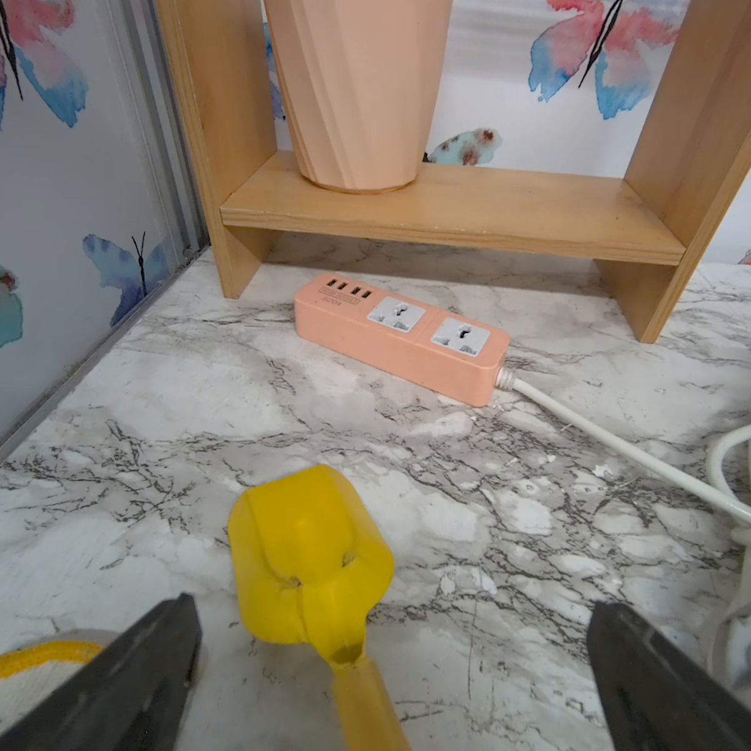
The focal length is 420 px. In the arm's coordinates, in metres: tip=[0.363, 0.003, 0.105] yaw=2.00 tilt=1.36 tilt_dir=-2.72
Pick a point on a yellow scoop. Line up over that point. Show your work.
Yellow scoop: at (311, 556)
Going straight down, the gripper lands at: (379, 721)
Gap right in the picture ≈ -0.029 m
Gap up in the picture ≈ 0.054 m
Picture right, in the arm's axes = (cos(yaw), sin(yaw)) = (cos(2.00), sin(2.00)) = (-0.416, 0.909)
Picture up, in the arm's axes = (-sin(yaw), cos(yaw)) = (-0.909, -0.416)
Move = gap right × picture right + gap up × picture up = -0.029 × (-0.416, 0.909) + 0.054 × (-0.909, -0.416) = (-0.037, -0.049) m
Target = tip + move = (0.363, 0.003) + (-0.037, -0.049) = (0.326, -0.046) m
Distance to move = √((-0.037)² + (-0.049)²) = 0.061 m
Lined up to begin with (within 0.02 m)? 0.061 ≥ 0.02, so no
